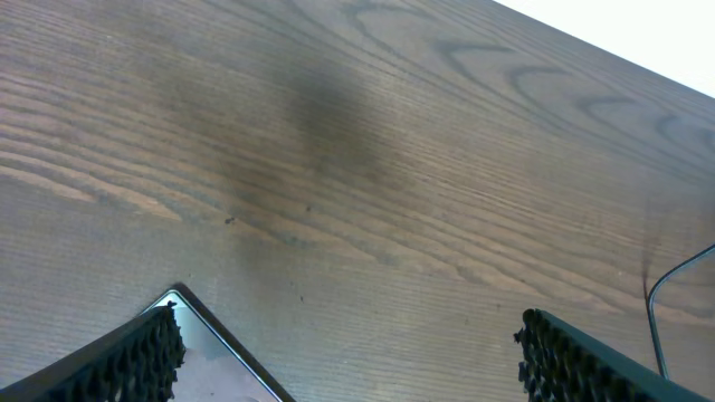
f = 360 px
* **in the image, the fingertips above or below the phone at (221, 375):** Above
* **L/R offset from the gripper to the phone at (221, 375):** Left 9.9 centimeters
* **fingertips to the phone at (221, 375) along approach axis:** 10.7 centimeters
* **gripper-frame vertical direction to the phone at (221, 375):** Down
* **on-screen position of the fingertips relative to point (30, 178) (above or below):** Below
